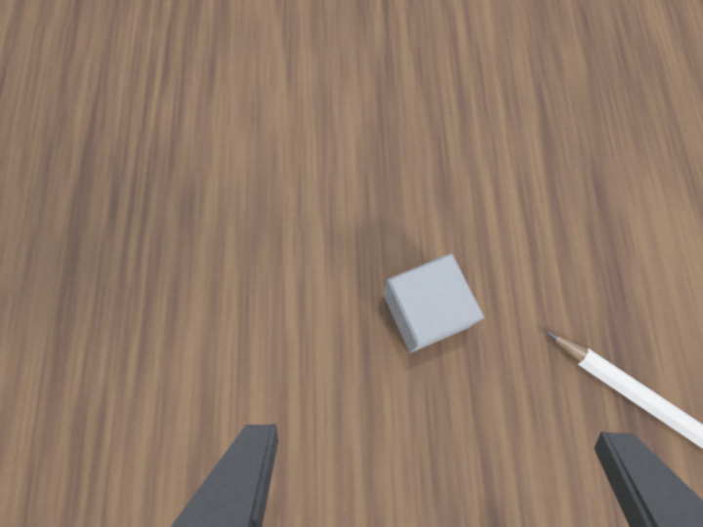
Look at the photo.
The pencil at (634, 390) lies at roughly 24.6 cm from the camera.
Of the pair the spot at pixel (488, 208) and the cube at (431, 303), the one farther out is the spot at pixel (488, 208).
In camera coordinates, the spot at pixel (516, 508) has a depth of 24.0 cm.
A string stretched from the spot at pixel (190, 320) to the cube at (431, 303) would measure 13.6 cm.
The spot at pixel (566, 157) and the pencil at (634, 390) are 14.3 cm apart.
Given the spot at pixel (369, 55) and the spot at pixel (655, 405), the farther one from the lens is the spot at pixel (369, 55).
The straight-line distance between the spot at pixel (516, 508) and the spot at pixel (488, 208) is 16.5 cm.
Of the spot at pixel (190, 320) and the spot at pixel (361, 22), the more remote from the camera is the spot at pixel (361, 22).
